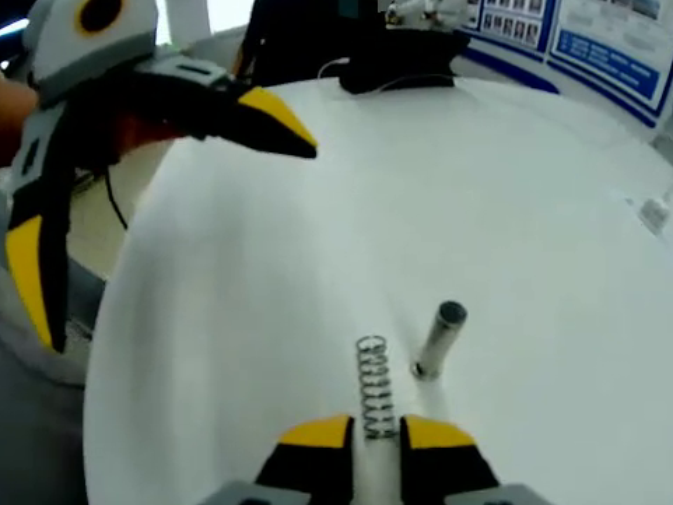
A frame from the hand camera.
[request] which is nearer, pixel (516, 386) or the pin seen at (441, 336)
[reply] pin seen at (441, 336)
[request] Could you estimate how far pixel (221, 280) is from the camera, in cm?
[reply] 19.3
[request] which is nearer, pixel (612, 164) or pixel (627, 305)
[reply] pixel (627, 305)
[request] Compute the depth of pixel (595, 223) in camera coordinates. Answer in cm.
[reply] 20.9
